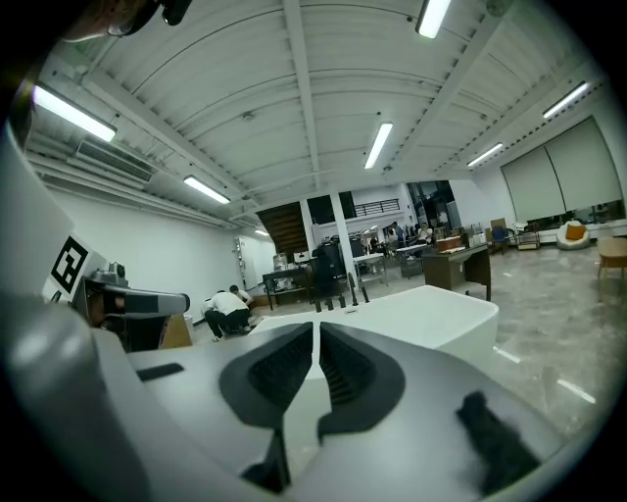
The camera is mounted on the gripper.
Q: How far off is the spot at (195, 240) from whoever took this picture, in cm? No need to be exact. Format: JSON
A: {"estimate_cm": 340}
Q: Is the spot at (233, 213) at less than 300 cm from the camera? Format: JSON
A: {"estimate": false}
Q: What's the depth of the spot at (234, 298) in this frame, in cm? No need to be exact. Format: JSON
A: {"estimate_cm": 230}
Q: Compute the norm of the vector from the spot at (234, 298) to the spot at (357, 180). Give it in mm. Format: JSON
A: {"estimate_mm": 4081}
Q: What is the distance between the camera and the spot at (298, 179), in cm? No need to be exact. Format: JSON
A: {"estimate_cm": 345}
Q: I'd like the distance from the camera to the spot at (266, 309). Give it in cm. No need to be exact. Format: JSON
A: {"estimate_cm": 358}
